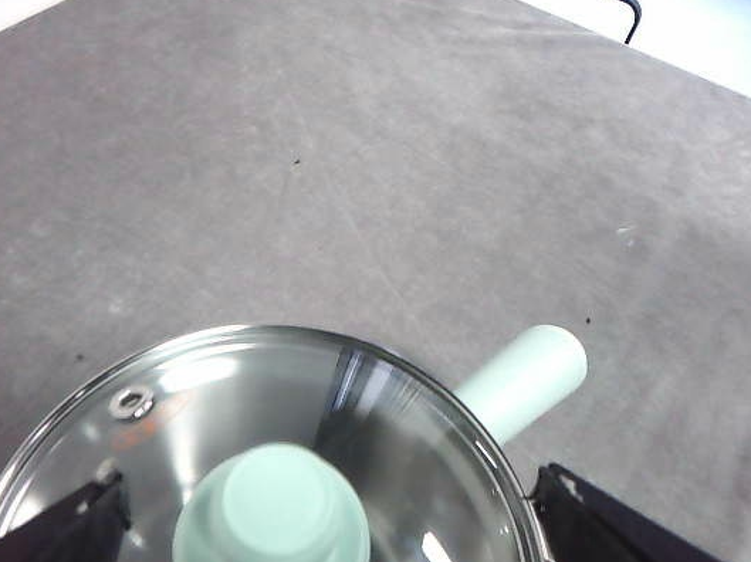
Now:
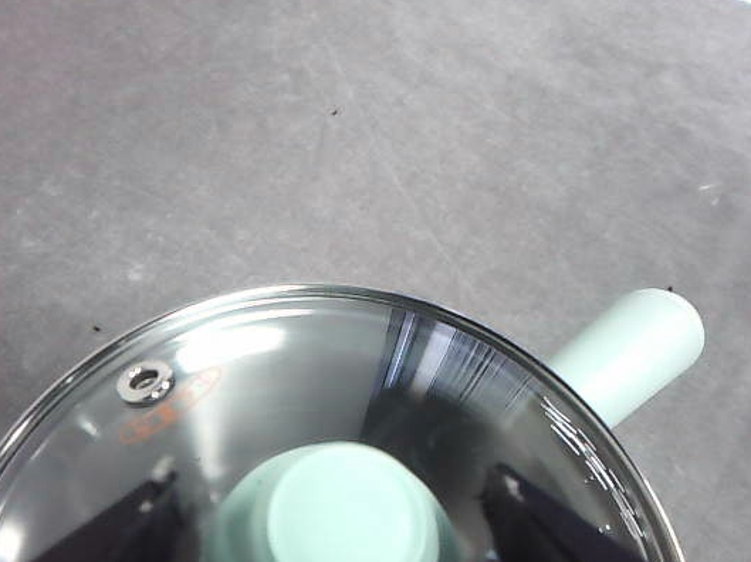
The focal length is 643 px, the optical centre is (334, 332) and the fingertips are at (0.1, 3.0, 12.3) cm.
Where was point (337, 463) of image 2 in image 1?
[273, 456]
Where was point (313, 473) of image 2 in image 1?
[255, 463]
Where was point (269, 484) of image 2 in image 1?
[224, 474]
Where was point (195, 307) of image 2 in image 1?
[171, 342]
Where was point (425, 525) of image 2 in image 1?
[333, 499]
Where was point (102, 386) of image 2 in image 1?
[99, 405]
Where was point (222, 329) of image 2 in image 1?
[193, 361]
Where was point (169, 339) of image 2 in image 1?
[150, 368]
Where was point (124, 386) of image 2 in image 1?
[115, 405]
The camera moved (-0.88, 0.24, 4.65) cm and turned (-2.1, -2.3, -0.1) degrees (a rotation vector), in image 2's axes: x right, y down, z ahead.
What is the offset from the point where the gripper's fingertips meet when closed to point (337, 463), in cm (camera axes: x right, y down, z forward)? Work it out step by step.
Same point in image 1: (273, 456)
Lens distortion: small
Without the rotation = (273, 456) rotated by (2.1, 2.3, 0.1) degrees = (299, 431)
Shift in x = 299 − 337 = -38 px
Pixels from centre = 299 − 334 = -35 px
Depth = (focal length × move right − pixels from centre × move ahead) ÷ shift = (643 × (-0.88) − (-35) × 4.65) ÷ (-38) = (-565.84 − (-162.75)) ÷ (-38) = -403.09 ÷ (-38) = 10.6 cm
Right of the camera = (x − centre x) × depth ÷ focal length = (337 − 334) × 10.6 ÷ 643 = 0.0 cm
Down from the camera = (y − centre y) × depth ÷ focal length = (463 − 332) × 10.6 ÷ 643 = 2.2 cm
From the fingertips = (right, down, depth) − fingertips = (0.0, 2.2, 10.6) − (0.1, 3.0, 12.3) = (-0.1, -0.8, -1.7) cm
Between the fingers? maybe
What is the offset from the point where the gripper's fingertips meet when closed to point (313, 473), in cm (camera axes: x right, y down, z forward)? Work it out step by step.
Same point in image 1: (255, 463)
Lens distortion: small
Without the rotation = (255, 463) rotated by (2.1, 2.3, 0.1) degrees = (281, 438)
Shift in y = 438 − 473 = -35 px
Pixels from centre = 438 − 332 = 106 px
Depth = (focal length × move down − pixels from centre × move ahead) ÷ shift = (643 × 0.24 − 106 × 4.65) ÷ (-35) = (154.32 − 492.9) ÷ (-35) = -338.58 ÷ (-35) = 9.7 cm
Right of the camera = (x − centre x) × depth ÷ focal length = (313 − 334) × 9.7 ÷ 643 = -0.3 cm
Down from the camera = (y − centre y) × depth ÷ focal length = (473 − 332) × 9.7 ÷ 643 = 2.1 cm
From the fingertips = (right, down, depth) − fingertips = (-0.3, 2.1, 9.7) − (0.1, 3.0, 12.3) = (-0.4, -0.9, -2.6) cm
Between the fingers? maybe
